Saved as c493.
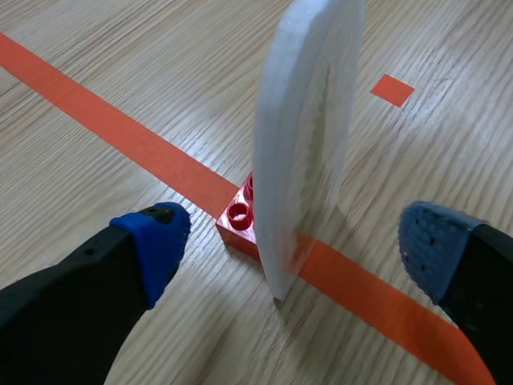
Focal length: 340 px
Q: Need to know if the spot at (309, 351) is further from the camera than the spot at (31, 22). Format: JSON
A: {"estimate": false}
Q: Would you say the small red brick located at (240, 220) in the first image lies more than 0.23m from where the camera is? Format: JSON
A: {"estimate": false}
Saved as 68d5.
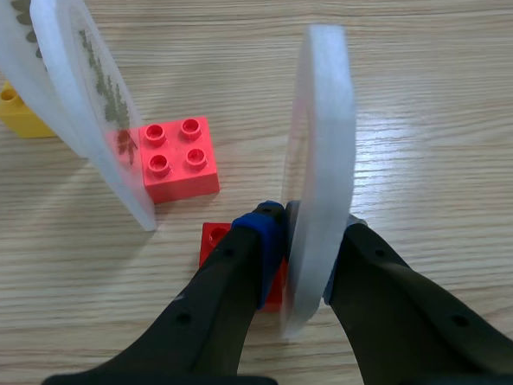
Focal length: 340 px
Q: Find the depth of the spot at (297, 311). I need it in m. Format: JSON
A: {"estimate_m": 0.116}
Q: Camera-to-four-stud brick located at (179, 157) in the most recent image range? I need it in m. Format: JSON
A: {"estimate_m": 0.151}
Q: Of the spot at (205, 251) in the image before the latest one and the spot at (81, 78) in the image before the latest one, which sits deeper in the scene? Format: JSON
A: {"estimate": "spot at (81, 78) in the image before the latest one"}
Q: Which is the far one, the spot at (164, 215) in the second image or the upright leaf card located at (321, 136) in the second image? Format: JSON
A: {"estimate": "spot at (164, 215) in the second image"}
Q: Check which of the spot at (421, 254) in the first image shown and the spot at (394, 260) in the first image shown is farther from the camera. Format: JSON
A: {"estimate": "spot at (394, 260) in the first image shown"}
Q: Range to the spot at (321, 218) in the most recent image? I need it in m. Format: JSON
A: {"estimate_m": 0.091}
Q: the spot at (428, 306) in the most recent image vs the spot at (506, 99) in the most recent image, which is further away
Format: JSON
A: {"estimate": "spot at (506, 99) in the most recent image"}
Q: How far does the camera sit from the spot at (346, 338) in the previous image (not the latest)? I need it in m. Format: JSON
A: {"estimate_m": 0.133}
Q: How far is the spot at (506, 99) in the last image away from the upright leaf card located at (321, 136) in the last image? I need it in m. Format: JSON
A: {"estimate_m": 0.181}
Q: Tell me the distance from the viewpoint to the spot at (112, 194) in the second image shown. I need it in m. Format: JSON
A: {"estimate_m": 0.168}
